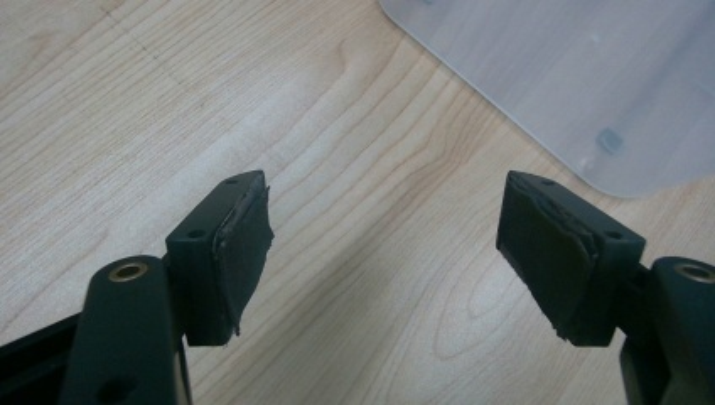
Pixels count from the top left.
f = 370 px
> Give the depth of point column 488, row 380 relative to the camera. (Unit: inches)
5.7
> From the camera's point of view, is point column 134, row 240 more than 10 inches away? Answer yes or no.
no
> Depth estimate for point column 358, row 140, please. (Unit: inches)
6.6
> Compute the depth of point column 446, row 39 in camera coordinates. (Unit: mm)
187
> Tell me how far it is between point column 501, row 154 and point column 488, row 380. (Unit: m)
0.099
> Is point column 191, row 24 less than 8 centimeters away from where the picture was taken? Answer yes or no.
no
